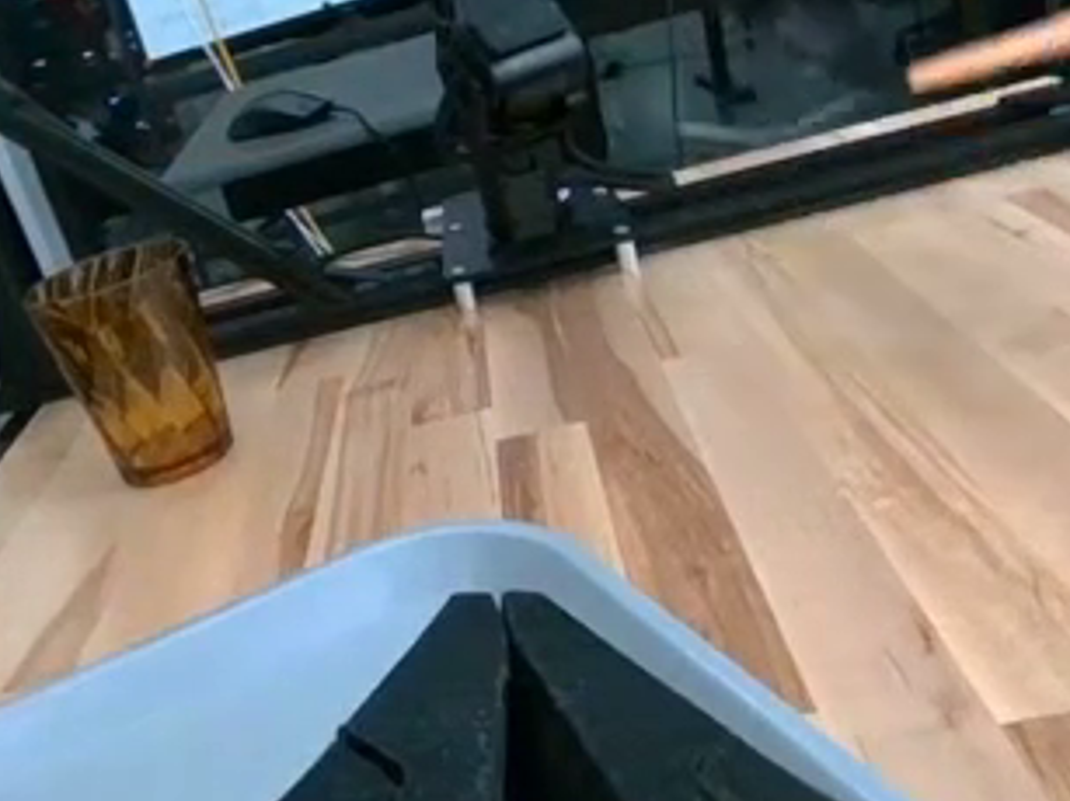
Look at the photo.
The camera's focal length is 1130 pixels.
Along its longest axis, the amber cup measures 0.128m.
From the image, the width of the amber cup is estimated at 0.076m.
Measured from the camera, the amber cup is 0.586m away.
